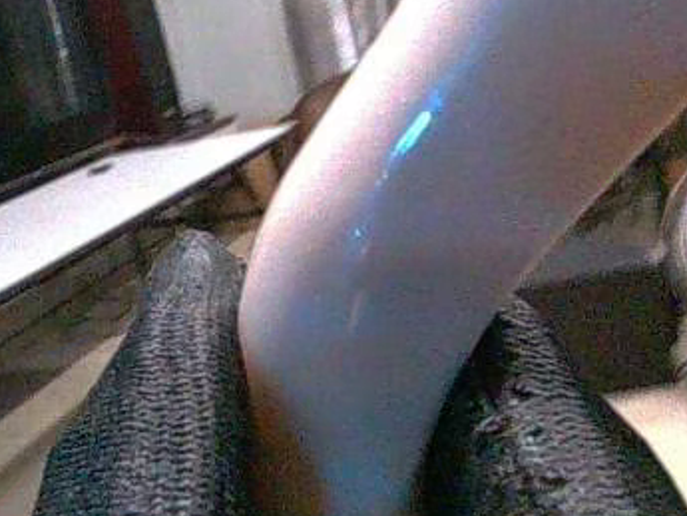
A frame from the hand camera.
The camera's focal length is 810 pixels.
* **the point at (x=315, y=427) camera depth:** 7 cm
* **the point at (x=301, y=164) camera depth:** 7 cm
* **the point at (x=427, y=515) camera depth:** 7 cm
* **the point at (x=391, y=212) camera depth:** 6 cm
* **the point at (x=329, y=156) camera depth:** 7 cm
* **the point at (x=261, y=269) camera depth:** 7 cm
